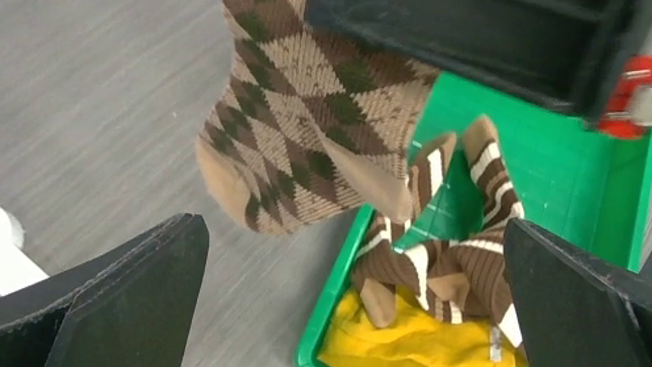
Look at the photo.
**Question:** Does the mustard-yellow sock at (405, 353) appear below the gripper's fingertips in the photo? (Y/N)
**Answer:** Y

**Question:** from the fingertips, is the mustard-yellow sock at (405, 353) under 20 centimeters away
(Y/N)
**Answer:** N

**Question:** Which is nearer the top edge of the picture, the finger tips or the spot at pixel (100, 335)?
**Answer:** the finger tips

